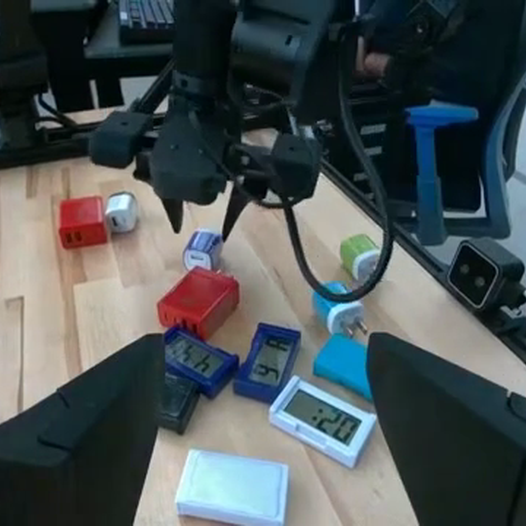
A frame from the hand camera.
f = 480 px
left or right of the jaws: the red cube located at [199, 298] Left
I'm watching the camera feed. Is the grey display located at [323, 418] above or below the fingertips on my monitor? Below
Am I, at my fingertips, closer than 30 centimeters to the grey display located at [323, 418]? Yes
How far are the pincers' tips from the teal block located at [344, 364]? Approximately 24.8 centimeters
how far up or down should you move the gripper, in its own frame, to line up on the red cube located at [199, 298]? 9.8 centimeters down
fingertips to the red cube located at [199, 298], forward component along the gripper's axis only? Approximately 25.3 centimeters
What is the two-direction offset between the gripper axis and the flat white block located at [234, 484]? 0.7 centimeters left and 15.5 centimeters down
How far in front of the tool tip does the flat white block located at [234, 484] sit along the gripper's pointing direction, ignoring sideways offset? Approximately 11.7 centimeters
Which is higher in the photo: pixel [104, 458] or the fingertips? The fingertips
